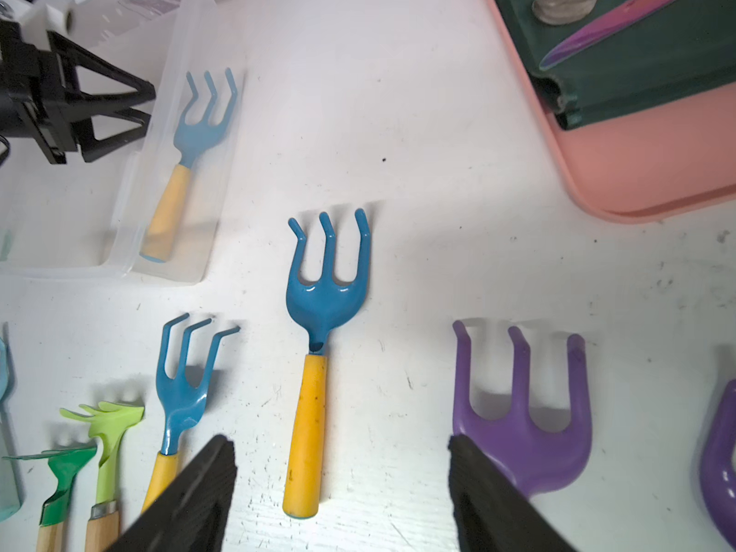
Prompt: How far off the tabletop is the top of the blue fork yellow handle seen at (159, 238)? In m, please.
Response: Approximately 0.081 meters

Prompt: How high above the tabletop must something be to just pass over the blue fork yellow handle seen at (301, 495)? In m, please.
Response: Approximately 0.025 meters

